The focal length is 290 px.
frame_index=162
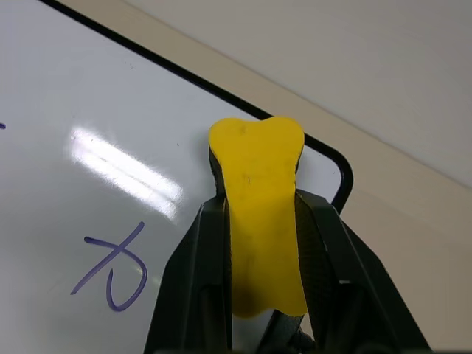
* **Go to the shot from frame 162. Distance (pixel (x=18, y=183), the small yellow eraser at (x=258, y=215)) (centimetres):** 10
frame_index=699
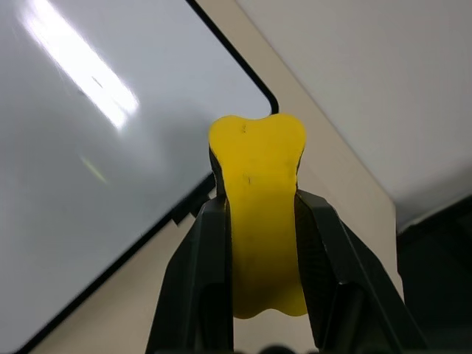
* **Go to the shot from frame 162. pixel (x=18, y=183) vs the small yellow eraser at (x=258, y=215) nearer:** small yellow eraser at (x=258, y=215)
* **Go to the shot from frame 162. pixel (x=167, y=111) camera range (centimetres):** 14
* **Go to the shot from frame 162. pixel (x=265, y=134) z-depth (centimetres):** 11
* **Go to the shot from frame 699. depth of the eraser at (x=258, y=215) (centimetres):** 9
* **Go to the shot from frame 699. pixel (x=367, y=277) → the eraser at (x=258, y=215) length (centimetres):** 4
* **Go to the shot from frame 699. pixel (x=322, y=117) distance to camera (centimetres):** 54
